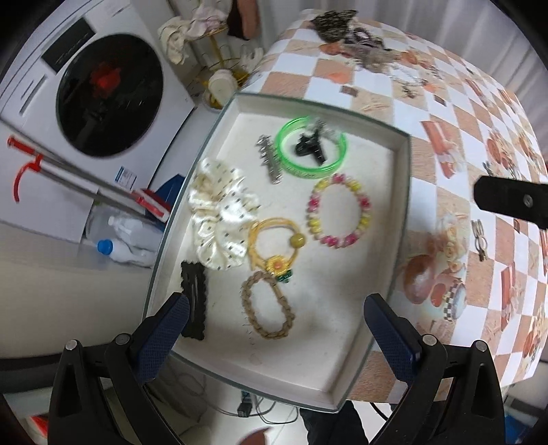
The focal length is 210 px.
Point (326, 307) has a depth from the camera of 18.5 cm.
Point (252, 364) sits 18.1 cm from the camera.
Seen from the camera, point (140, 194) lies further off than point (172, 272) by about 46.1 cm.
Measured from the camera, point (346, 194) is 20.4 cm away.
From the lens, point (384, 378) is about 16.5 cm away.
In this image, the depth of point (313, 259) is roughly 19.4 cm.
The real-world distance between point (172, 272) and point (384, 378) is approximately 25.8 cm.
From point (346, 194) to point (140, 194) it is 75.5 cm.
